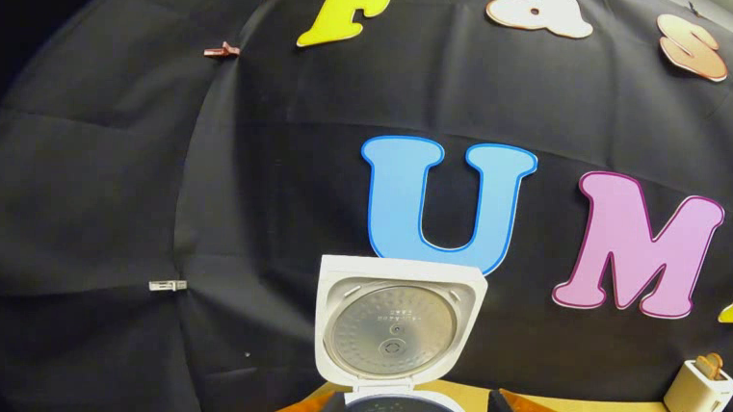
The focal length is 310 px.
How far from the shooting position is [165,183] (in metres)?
0.652

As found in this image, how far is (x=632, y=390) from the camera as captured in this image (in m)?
0.402

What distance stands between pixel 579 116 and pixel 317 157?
54.6 centimetres

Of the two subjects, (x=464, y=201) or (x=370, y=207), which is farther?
(x=370, y=207)

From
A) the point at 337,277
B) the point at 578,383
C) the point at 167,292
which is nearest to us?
the point at 337,277

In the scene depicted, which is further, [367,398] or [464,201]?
[464,201]

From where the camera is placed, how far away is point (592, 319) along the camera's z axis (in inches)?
18.02

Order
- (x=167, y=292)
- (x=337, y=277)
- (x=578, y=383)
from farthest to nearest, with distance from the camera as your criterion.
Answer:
(x=167, y=292) > (x=578, y=383) > (x=337, y=277)

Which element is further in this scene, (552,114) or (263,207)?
(263,207)

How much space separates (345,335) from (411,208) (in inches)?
11.93

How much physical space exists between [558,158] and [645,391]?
0.705 m

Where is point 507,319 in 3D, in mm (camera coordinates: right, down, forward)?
(283, 256, 536)

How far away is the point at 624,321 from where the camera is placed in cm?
42.6

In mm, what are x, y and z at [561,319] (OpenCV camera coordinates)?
(388, 248, 488)

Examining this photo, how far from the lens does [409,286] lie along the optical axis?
1.246 feet

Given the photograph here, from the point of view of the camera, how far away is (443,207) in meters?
0.568

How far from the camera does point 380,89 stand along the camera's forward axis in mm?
616

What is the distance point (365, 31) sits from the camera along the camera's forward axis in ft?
2.082

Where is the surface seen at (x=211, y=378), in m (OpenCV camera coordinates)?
(-0.460, 0.502, 0.650)

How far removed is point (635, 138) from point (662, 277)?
32.4 cm

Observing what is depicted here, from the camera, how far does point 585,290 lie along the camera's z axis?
461 mm

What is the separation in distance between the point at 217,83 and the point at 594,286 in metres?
1.079
